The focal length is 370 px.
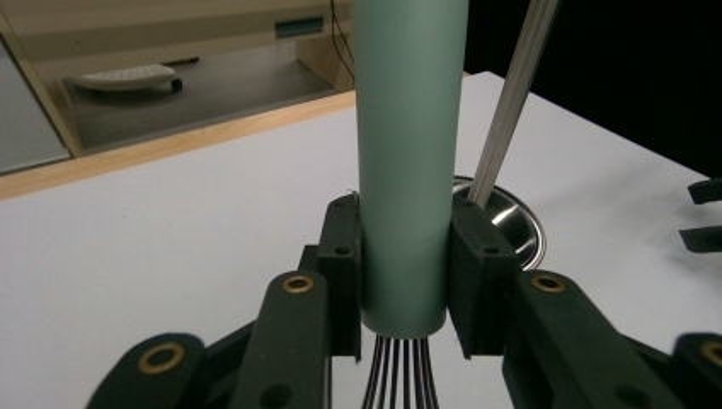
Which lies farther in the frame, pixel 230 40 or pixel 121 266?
pixel 230 40

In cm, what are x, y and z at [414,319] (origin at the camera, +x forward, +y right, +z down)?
(9.3, 1.3, 2.9)

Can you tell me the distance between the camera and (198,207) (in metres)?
0.36

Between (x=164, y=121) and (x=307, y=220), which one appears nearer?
(x=307, y=220)

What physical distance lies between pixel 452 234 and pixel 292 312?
46mm

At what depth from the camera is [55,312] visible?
27.5cm

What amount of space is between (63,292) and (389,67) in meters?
0.33

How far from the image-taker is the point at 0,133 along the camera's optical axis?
1189 millimetres

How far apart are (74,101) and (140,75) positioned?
35.1 cm

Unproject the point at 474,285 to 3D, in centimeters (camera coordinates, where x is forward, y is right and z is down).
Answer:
(7.8, 2.4, 1.7)

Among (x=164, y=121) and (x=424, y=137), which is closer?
(x=424, y=137)

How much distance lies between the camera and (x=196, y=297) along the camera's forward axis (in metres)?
0.29

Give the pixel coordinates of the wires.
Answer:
(401,375)

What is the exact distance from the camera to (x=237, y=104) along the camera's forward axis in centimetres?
177.2

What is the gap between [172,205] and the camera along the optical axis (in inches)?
14.33

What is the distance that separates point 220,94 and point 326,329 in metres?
1.99

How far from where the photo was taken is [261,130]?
50.3cm

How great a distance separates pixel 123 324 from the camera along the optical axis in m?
0.27
